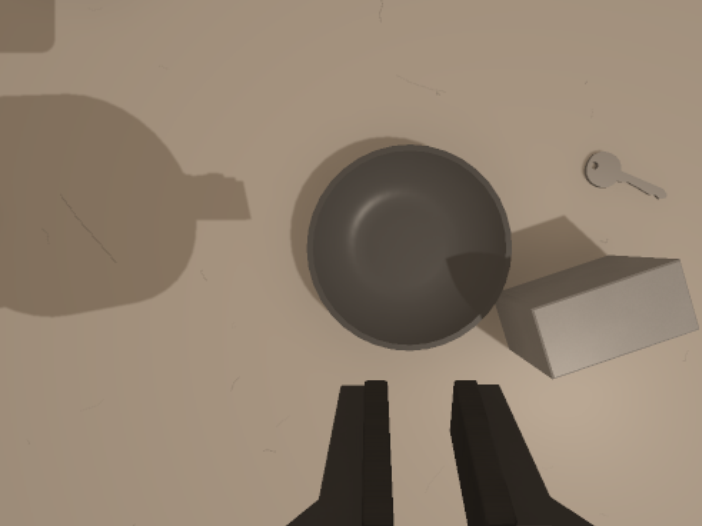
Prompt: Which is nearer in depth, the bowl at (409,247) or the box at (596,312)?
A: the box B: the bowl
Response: A

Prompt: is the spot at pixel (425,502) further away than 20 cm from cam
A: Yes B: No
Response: A

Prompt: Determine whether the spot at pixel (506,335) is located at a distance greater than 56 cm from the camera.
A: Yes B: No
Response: B

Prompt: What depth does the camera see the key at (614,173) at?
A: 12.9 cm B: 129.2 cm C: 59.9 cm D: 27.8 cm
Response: D

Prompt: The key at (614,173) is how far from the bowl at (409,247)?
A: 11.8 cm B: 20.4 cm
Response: A

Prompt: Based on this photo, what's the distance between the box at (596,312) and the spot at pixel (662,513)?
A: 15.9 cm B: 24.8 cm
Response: A

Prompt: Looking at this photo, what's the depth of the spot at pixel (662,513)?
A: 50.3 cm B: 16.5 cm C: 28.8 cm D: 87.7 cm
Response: C

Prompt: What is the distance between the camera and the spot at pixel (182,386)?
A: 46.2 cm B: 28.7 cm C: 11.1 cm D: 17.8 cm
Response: B

